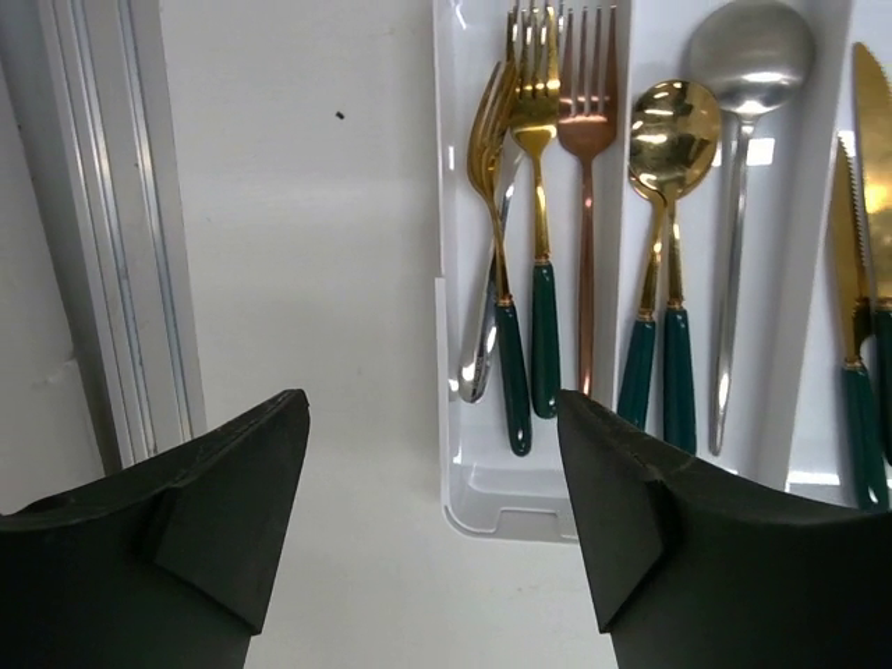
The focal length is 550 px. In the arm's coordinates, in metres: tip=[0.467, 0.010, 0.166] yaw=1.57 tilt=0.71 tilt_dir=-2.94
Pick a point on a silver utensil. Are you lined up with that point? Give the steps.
Silver utensil: pixel (750, 52)
Spot straight below the gripper: (484, 321)
Gap right in the image ≈ 0.114 m
Gap up in the image ≈ 0.119 m
Image right, in the arm's axes = (cos(yaw), sin(yaw)) = (cos(1.57), sin(1.57)) = (0.001, 1.000)
Image up, in the arm's axes = (-sin(yaw), cos(yaw)) = (-1.000, 0.001)
Move = gap right × image right + gap up × image up = 0.114 × (0.001, 1.000) + 0.119 × (-1.000, 0.001) = (-0.119, 0.114) m
Target = tip + move = (0.467, 0.010) + (-0.119, 0.114) = (0.348, 0.124) m
Length of the move = √((-0.119)² + 0.114²) = 0.165 m
Lined up (within 0.02 m)? 0.165 ≥ 0.02, so no
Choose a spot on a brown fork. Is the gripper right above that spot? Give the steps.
Brown fork: pixel (590, 101)
Spot straight below the gripper: (484, 321)
Gap right in the image ≈ 0.049 m
Gap up in the image ≈ 0.103 m
Image right, in the arm's axes = (cos(yaw), sin(yaw)) = (cos(1.57), sin(1.57)) = (0.001, 1.000)
Image up, in the arm's axes = (-sin(yaw), cos(yaw)) = (-1.000, 0.001)
Move = gap right × image right + gap up × image up = 0.049 × (0.001, 1.000) + 0.103 × (-1.000, 0.001) = (-0.103, 0.049) m
Target = tip + move = (0.467, 0.010) + (-0.103, 0.049) = (0.364, 0.059) m
Length of the move = √((-0.103)² + 0.049²) = 0.114 m
Lined up (within 0.02 m)? 0.114 ≥ 0.02, so no
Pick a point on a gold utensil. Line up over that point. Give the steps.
Gold utensil: pixel (676, 117)
Spot straight below the gripper: (484, 321)
Gap right in the image ≈ 0.086 m
Gap up in the image ≈ 0.093 m
Image right, in the arm's axes = (cos(yaw), sin(yaw)) = (cos(1.57), sin(1.57)) = (0.001, 1.000)
Image up, in the arm's axes = (-sin(yaw), cos(yaw)) = (-1.000, 0.001)
Move = gap right × image right + gap up × image up = 0.086 × (0.001, 1.000) + 0.093 × (-1.000, 0.001) = (-0.093, 0.086) m
Target = tip + move = (0.467, 0.010) + (-0.093, 0.086) = (0.374, 0.096) m
Length of the move = √((-0.093)² + 0.086²) = 0.127 m
Already lined up (within 0.02 m)? 0.127 ≥ 0.02, so no
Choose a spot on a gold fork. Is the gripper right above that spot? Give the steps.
Gold fork: pixel (534, 117)
Spot straight below the gripper: (484, 321)
Gap right in the image ≈ 0.024 m
Gap up in the image ≈ 0.097 m
Image right, in the arm's axes = (cos(yaw), sin(yaw)) = (cos(1.57), sin(1.57)) = (0.001, 1.000)
Image up, in the arm's axes = (-sin(yaw), cos(yaw)) = (-1.000, 0.001)
Move = gap right × image right + gap up × image up = 0.024 × (0.001, 1.000) + 0.097 × (-1.000, 0.001) = (-0.097, 0.024) m
Target = tip + move = (0.467, 0.010) + (-0.097, 0.024) = (0.370, 0.034) m
Length of the move = √((-0.097)² + 0.024²) = 0.100 m
Lined up (within 0.02 m)? 0.100 ≥ 0.02, so no
